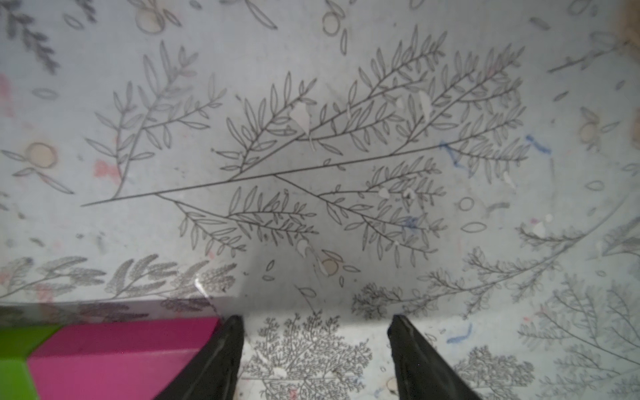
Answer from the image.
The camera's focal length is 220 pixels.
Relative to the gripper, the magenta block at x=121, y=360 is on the left.
